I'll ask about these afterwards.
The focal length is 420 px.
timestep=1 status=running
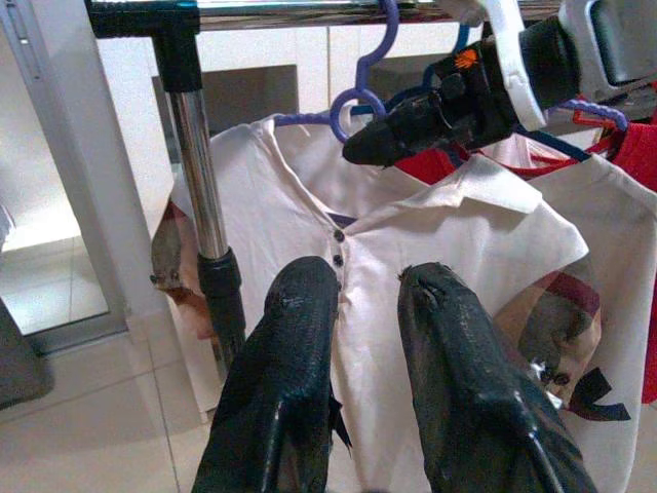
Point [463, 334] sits 0.067 m from the camera.
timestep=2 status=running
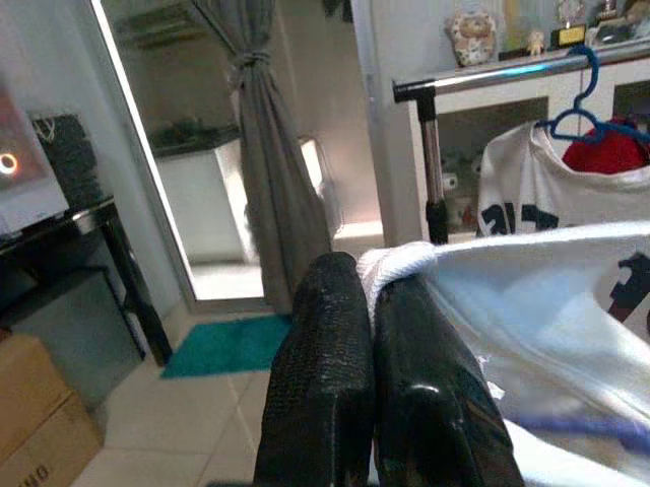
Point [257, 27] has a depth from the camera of 1.113 m.
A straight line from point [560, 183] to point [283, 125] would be 0.806 m long.
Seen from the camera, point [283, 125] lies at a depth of 1.160 m.
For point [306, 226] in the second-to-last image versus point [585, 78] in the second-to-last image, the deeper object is point [306, 226] in the second-to-last image.
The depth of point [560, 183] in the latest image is 0.517 m.
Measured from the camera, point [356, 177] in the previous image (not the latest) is 0.362 m away.
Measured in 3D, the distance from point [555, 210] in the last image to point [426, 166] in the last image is 0.177 m.
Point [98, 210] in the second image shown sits 1.223 m from the camera.
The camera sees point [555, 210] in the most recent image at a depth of 0.534 m.
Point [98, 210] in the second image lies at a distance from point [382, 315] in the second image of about 1.348 m.
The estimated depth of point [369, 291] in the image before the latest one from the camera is 0.358 m.
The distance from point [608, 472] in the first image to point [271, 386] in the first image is 0.469 m.
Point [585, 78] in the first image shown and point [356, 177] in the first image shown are 0.185 m apart.
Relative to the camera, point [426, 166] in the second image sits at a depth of 0.537 m.
